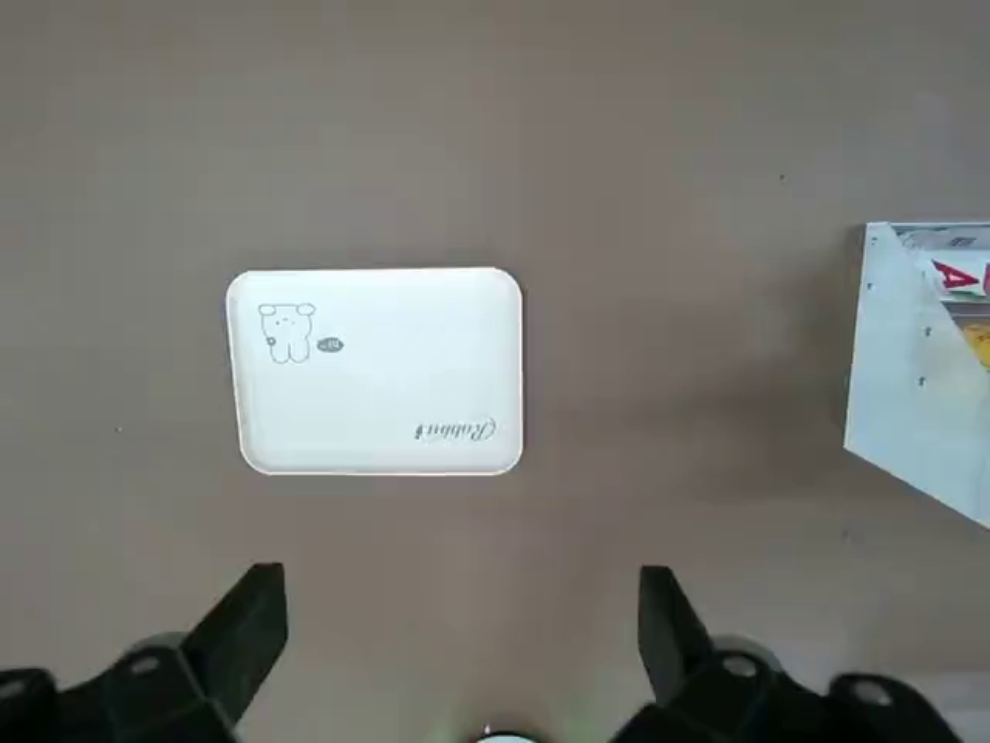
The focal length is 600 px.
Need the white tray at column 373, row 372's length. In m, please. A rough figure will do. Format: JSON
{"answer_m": 0.31}
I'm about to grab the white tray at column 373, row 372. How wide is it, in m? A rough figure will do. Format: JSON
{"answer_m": 0.22}
